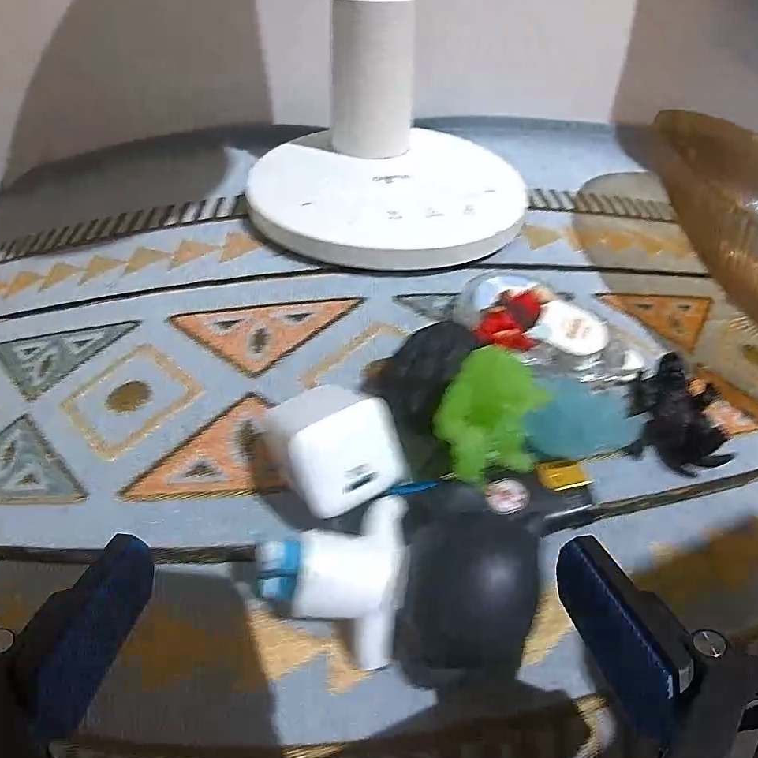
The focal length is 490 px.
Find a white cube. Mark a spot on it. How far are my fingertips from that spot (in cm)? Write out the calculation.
Where the fingertips would meet: pixel (350, 525), depth ≈ 13.1 cm
White cube: pixel (332, 439), depth ≈ 12.0 cm
Ahead = object depth - fingertip depth = 12.0 - 13.1 = -1.1 cm
Right of the fingertips ≈ -0.4 cm
Down from the fingertips ≈ -2.5 cm
Distance = sqrt(ahead^2 + right^2 + down^2) = sqrt((-1.1)^2 + (-0.4)^2 + (-2.5)^2) = 2.8 cm
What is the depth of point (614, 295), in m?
0.212
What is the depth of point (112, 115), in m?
0.284
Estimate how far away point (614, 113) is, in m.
0.303
